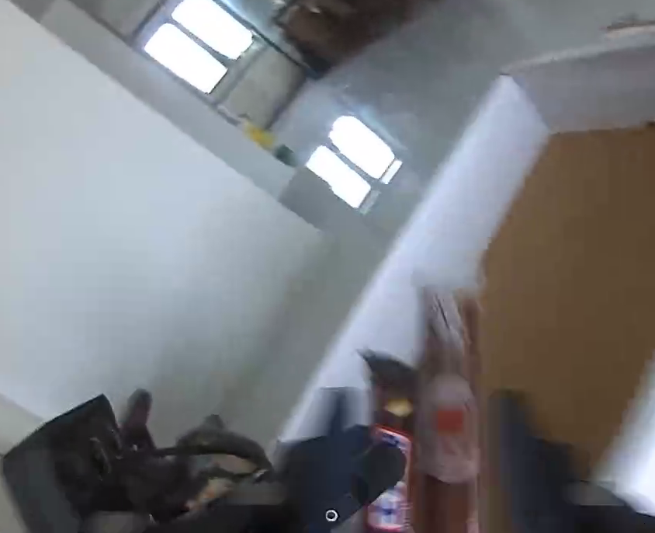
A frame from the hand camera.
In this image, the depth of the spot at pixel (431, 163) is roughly 1916 mm.
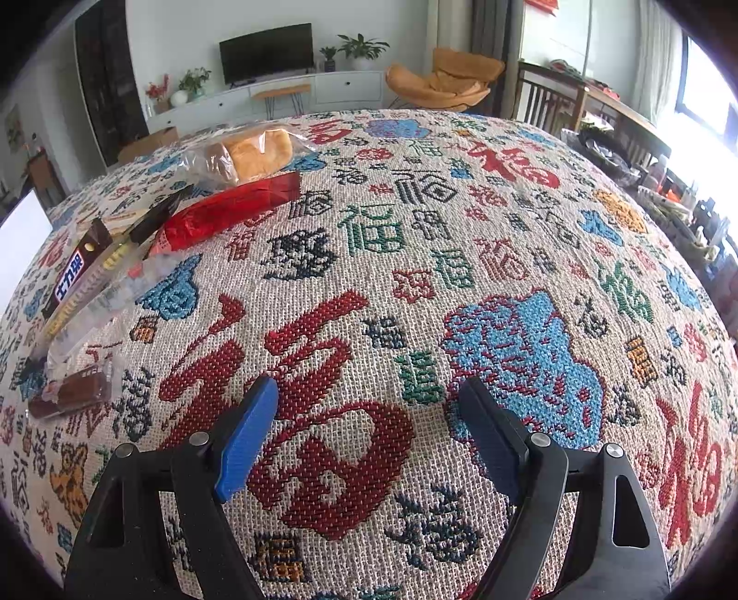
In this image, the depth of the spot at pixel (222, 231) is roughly 195 mm.
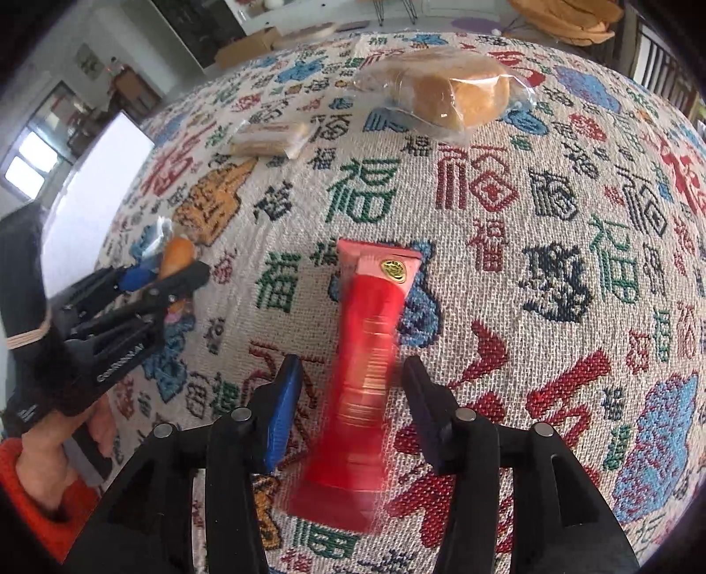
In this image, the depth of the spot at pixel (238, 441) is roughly 63 mm.
